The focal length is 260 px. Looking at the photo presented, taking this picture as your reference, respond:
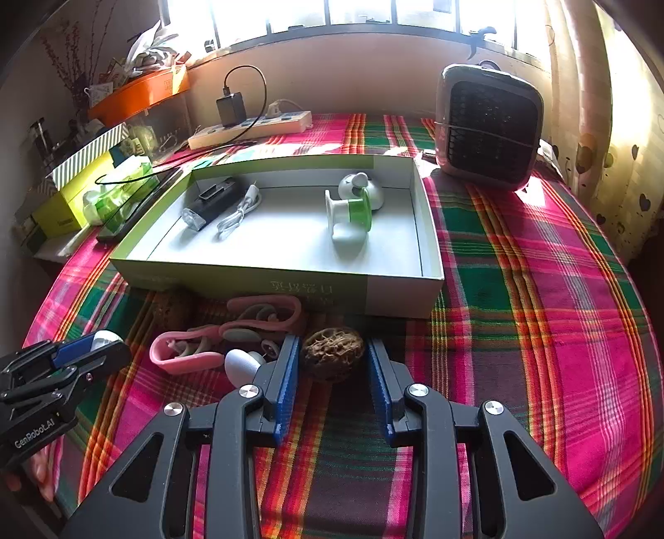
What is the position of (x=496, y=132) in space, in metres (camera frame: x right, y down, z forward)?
(0.161, -0.142, 0.178)

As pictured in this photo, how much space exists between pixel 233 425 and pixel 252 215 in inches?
7.56

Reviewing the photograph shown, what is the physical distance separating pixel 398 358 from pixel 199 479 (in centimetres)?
12.6

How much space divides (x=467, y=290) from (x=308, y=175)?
0.174 metres

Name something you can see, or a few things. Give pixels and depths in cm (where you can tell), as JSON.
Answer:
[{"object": "white cable", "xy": [239, 214]}, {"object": "green-and-white reel", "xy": [349, 212], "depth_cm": 17.5}, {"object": "small torch", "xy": [208, 205], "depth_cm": 21.1}, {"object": "power strip", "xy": [280, 126], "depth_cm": 37.5}, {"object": "green box", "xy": [291, 284], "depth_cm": 13.2}, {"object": "grey fan heater", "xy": [488, 125], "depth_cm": 17.8}]

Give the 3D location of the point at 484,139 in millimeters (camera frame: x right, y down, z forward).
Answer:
(152, -137, 190)

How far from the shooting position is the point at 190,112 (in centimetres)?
50.3

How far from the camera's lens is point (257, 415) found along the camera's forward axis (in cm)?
7.2

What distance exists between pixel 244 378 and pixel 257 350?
0.99 inches

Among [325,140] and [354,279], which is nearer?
[354,279]

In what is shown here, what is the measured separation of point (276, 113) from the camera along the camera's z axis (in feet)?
1.294

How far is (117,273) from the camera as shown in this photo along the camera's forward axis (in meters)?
0.196

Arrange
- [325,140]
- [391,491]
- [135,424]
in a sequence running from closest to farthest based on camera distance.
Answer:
[391,491], [135,424], [325,140]

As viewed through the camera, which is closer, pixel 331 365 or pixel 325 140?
pixel 331 365

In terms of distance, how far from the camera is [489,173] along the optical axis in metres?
0.212

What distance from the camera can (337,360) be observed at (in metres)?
0.106

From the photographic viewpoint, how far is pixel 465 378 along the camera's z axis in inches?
4.49

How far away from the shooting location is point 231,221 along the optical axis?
0.672 ft
